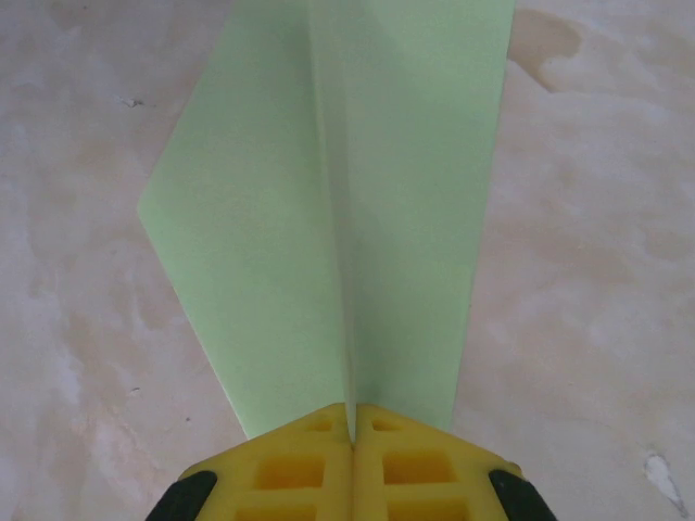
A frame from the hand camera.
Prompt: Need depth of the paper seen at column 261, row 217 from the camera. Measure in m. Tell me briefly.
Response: Close to 0.121 m.

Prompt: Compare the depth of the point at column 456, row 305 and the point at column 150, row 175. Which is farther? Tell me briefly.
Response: The point at column 150, row 175 is deeper.

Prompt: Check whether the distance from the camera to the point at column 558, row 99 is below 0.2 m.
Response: Yep

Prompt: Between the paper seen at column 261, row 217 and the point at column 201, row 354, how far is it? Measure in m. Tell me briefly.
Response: It comes to 0.040 m.

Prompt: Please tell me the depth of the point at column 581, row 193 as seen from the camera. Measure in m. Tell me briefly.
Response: 0.116 m, roughly.

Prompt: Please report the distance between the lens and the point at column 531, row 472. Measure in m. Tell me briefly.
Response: 0.094 m, roughly.

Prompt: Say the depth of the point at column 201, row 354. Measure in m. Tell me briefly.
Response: It's about 0.110 m away.

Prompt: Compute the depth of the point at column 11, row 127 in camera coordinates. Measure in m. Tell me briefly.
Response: I'd estimate 0.143 m.

